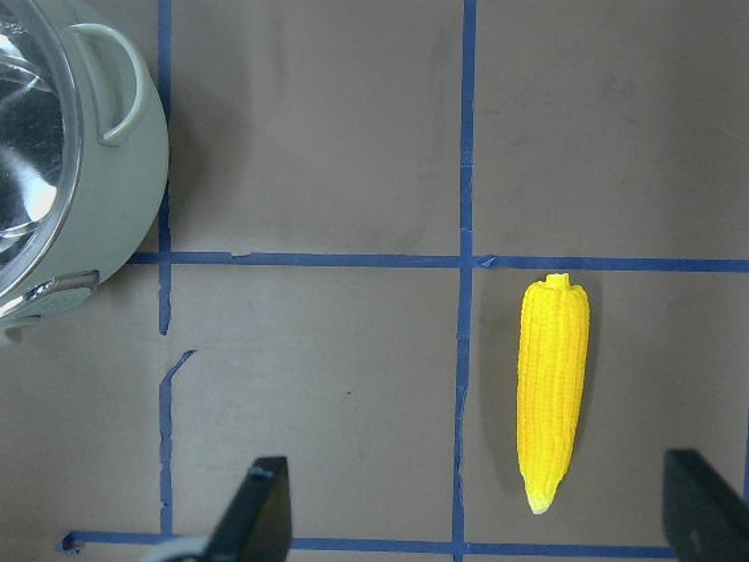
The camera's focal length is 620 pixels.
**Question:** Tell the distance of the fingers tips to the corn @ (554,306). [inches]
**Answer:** around 11.9 inches

